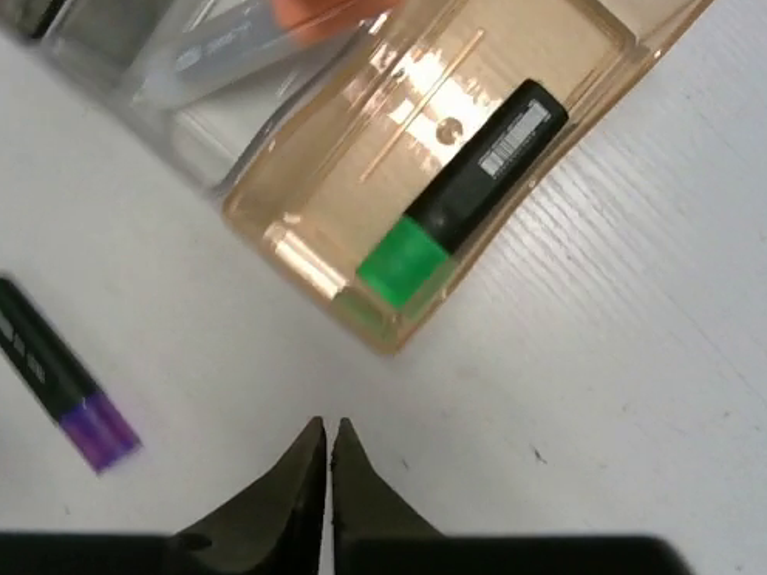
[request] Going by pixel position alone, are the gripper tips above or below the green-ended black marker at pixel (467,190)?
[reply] Below
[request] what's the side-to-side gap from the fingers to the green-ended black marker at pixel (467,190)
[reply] 0.050 m to the right
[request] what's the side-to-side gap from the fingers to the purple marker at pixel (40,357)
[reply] 0.142 m to the left
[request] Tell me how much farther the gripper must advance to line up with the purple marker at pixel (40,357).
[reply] Around 0.098 m
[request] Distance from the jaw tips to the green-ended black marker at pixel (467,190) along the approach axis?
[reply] Around 0.124 m
